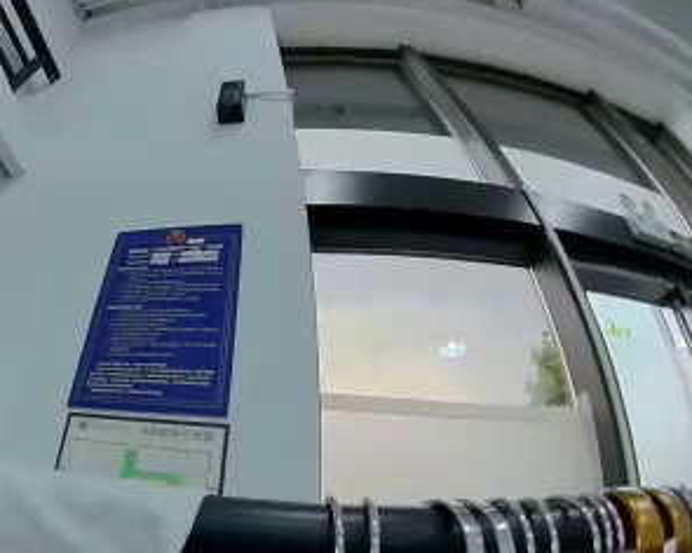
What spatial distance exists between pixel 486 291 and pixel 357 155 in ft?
2.827

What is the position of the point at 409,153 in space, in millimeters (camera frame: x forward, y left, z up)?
(1888, -319, 589)

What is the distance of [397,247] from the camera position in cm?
135.6

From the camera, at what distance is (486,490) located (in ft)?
2.780

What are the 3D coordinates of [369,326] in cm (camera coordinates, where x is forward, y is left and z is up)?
(114.0, -7.4, -14.9)

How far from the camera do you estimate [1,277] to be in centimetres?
62.6

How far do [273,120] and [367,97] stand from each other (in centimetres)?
147.2

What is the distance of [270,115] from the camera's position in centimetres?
116.2

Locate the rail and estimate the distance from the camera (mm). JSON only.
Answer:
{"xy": [421, 540], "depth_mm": 108}

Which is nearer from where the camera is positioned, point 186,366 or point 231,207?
point 186,366

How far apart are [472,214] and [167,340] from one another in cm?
115.8

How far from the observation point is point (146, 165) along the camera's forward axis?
3.084 feet

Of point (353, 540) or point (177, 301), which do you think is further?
point (177, 301)

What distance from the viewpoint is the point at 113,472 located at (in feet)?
1.316

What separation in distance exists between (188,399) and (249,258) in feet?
1.074

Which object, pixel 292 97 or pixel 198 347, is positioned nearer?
pixel 198 347

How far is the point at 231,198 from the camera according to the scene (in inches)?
33.82

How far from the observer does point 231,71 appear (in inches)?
56.18
